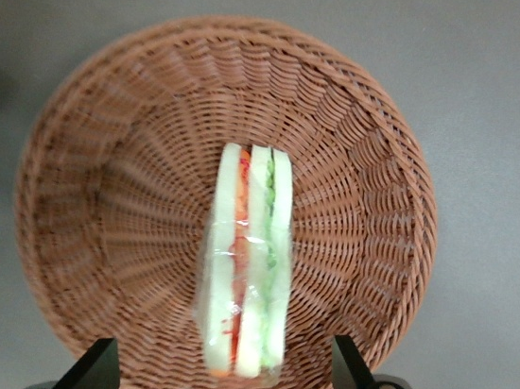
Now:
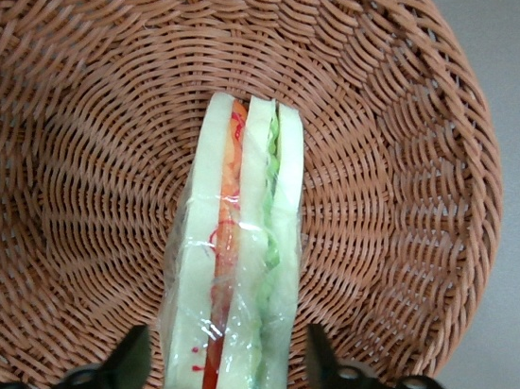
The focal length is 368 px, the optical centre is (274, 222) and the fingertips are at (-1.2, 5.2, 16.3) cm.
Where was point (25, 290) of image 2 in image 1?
[92, 292]
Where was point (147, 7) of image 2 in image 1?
[176, 84]
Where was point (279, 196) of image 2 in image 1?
[275, 218]
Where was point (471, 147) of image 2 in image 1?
[409, 177]
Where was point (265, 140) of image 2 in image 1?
[264, 177]
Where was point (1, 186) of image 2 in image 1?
[74, 217]
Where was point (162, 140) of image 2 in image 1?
[189, 177]
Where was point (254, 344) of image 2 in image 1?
[262, 316]
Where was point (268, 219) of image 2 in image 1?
[268, 234]
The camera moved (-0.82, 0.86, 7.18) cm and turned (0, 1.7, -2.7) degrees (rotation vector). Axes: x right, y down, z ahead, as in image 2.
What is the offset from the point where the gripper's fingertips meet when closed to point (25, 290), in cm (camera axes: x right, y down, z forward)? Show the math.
In image 1: (92, 292)
Lens distortion: small
Corrected for the turn = (92, 292) rotated by (0, -1.7, 2.7) degrees = (75, 284)
Parallax in x = 75 − 25 = 50 px
Pixels from centre = 75 − 274 = -199 px
Depth = (focal length × move right − pixels from centre × move ahead) / parallax = (368 × (-0.82) − (-199) × 7.18) / 50 = (-301.76 − (-1428.82)) / 50 = 1127.06 / 50 = 22.5 cm
Right of the camera ≈ -15.4 cm
Down from the camera ≈ 4.2 cm
From the fingertips = (right, down, depth) − fingertips = (-15.4, 4.2, 22.5) − (-1.2, 5.2, 16.3) = (-14.2, -1.0, 6.2) cm
If I closed now, would that point be between the fingertips? no
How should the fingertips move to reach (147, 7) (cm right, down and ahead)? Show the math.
In image 1: (176, 84)
Lens distortion: small
Corrected for the turn = (176, 84) rotated by (0, -1.7, 2.7) degrees = (171, 78)
Parallax in y = 78 − 7 = 71 px
Pixels from centre = 78 − 222 = -144 px
Depth = (focal length × move down − pixels from centre × move ahead) / parallax = (368 × 0.86 − (-144) × 7.18) / 71 = (316.48 − (-1033.92)) / 71 = 1350.4 / 71 = 19.0 cm
Right of the camera ≈ -6.6 cm
Down from the camera ≈ -11.3 cm
From the fingertips = (right, down, depth) − fingertips = (-6.6, -11.3, 19.0) − (-1.2, 5.2, 16.3) = (-5.4, -16.5, 2.7) cm
If I closed now, would that point be between the fingertips? no
